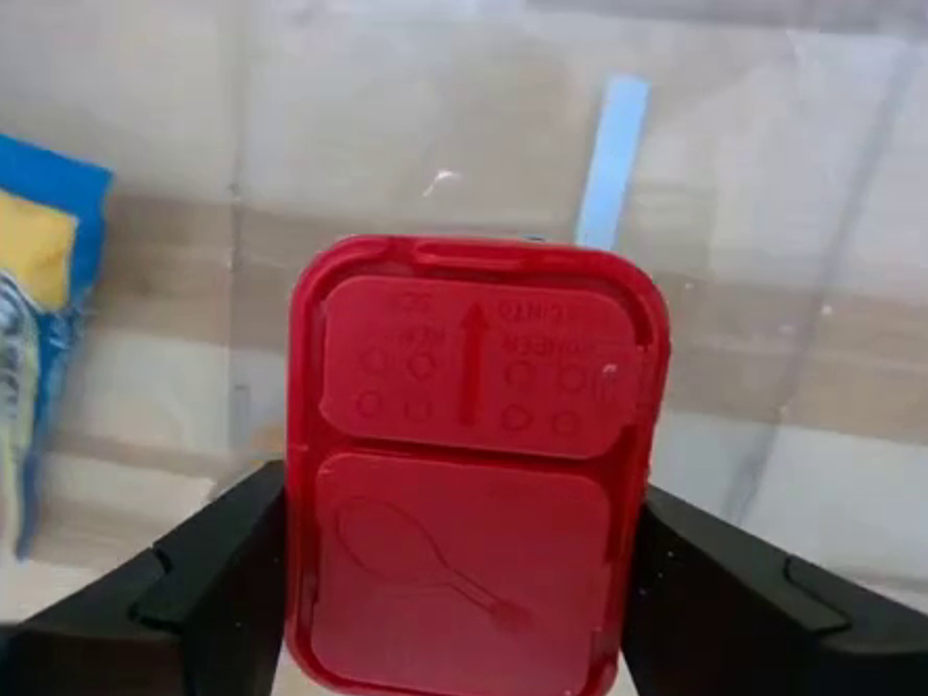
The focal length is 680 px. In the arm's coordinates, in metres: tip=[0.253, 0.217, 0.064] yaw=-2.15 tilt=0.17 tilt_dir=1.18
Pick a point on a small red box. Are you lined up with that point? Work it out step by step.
Small red box: at (475, 377)
Where the gripper would land: (450, 493)
Error right in the picture ~ 0.003 m
Error up in the picture ~ 0.027 m
Picture right, in the arm's axes = (cos(yaw), sin(yaw)) = (cos(-2.15), sin(-2.15)) = (-0.547, -0.837)
Picture up, in the arm's axes = (-sin(yaw), cos(yaw)) = (0.837, -0.547)
Move = error right * picture right + error up * picture up = 0.003 * (-0.547, -0.837) + 0.027 * (0.837, -0.547) = (0.021, -0.017) m
New position = tip + move = (0.253, 0.217) + (0.021, -0.017) = (0.274, 0.200) m
Distance to move = sqrt(0.021**2 + (-0.017)**2) = 0.027 m
Lined up (within 0.02 m)? 0.027 >= 0.02, so no
